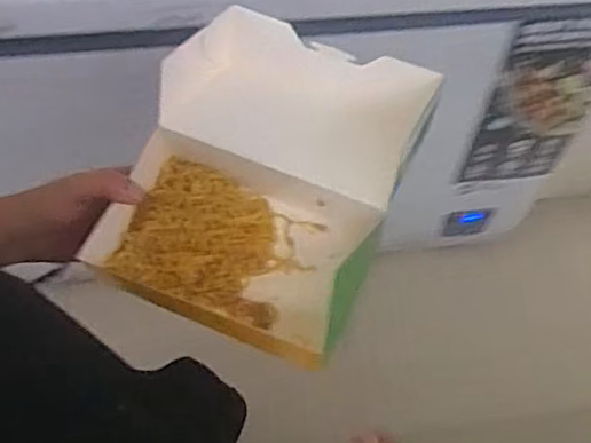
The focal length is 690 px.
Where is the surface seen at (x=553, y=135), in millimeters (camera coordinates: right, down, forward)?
(440, -146, 1158)

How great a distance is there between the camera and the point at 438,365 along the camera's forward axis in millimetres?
1584

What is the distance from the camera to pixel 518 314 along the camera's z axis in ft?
5.333

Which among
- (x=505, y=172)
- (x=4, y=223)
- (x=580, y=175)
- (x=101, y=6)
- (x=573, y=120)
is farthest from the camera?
(x=580, y=175)

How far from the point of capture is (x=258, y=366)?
63.77 inches

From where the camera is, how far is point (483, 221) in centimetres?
145.5

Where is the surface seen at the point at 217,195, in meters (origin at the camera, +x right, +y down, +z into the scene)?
(-0.058, -0.020, 0.511)

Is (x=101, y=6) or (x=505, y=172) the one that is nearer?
(x=101, y=6)

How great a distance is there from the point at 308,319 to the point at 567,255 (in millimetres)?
1331

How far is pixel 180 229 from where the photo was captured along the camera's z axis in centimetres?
49.9

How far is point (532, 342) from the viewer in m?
1.592

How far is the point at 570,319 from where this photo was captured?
1610mm

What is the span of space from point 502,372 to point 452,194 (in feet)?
1.600

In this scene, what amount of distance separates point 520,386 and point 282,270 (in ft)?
3.960

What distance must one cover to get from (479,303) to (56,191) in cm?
132.7

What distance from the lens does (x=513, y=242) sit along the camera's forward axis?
5.528 ft

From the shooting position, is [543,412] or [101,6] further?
[543,412]

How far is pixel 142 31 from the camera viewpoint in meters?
0.846

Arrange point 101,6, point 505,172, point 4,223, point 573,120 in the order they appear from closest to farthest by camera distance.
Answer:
point 4,223 → point 101,6 → point 573,120 → point 505,172

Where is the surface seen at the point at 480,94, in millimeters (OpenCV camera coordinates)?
(279, -191, 1026)

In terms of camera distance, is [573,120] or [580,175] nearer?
[573,120]

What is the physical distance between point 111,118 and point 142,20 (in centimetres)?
14.3

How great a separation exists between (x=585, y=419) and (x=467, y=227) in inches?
19.11
